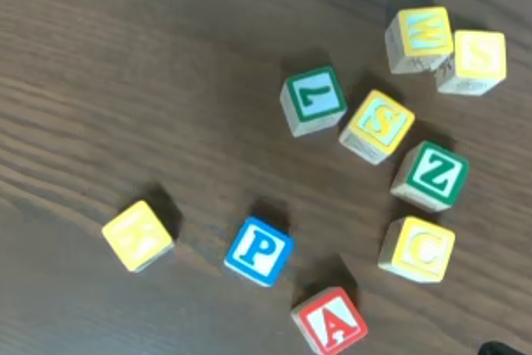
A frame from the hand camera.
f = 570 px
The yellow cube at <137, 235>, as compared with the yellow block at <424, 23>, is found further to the left in the image.
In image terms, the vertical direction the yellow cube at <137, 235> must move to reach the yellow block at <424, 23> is up.
